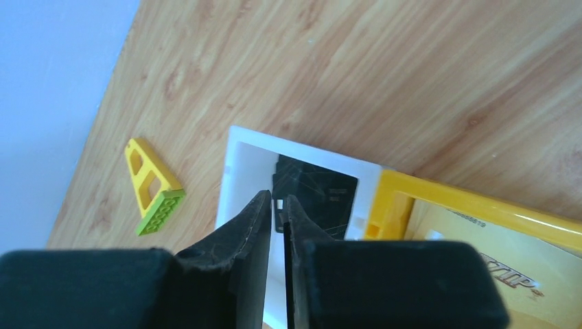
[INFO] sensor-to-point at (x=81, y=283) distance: 31 millimetres.
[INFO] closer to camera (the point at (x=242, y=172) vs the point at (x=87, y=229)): The point at (x=242, y=172).
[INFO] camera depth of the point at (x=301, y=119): 282 millimetres.
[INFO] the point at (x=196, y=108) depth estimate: 374 millimetres.
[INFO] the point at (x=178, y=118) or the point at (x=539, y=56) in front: The point at (x=539, y=56).
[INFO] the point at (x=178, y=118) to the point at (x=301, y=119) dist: 198 millimetres.
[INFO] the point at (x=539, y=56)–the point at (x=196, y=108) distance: 334 millimetres.
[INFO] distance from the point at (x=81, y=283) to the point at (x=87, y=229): 697 millimetres.
